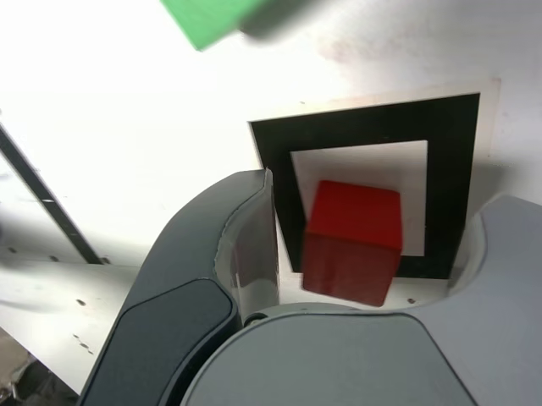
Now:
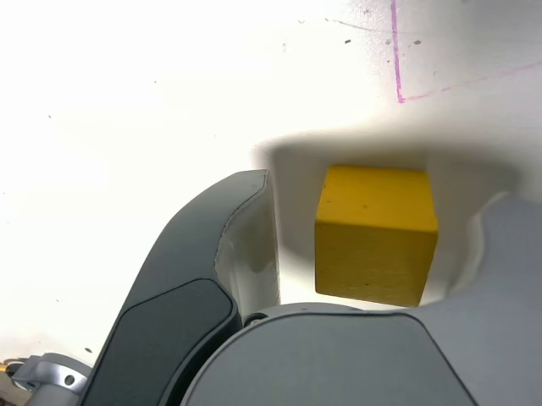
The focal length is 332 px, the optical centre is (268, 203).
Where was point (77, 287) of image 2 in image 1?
out of view
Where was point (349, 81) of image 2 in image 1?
out of view
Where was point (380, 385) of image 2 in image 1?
on the gripper
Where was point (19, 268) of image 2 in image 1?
out of view
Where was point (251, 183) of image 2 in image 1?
moved
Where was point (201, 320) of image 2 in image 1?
on the gripper
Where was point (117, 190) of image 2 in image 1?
out of view
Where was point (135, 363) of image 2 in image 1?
on the gripper
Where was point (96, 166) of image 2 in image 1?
out of view
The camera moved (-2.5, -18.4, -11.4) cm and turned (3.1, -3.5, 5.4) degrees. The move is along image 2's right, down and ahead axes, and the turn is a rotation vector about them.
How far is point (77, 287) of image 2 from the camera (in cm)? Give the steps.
In image 1: out of view, so can't triangulate
Estimated depth: about 27.9 cm
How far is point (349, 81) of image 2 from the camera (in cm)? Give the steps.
In image 1: out of view, so can't triangulate
Estimated depth: about 12.3 cm
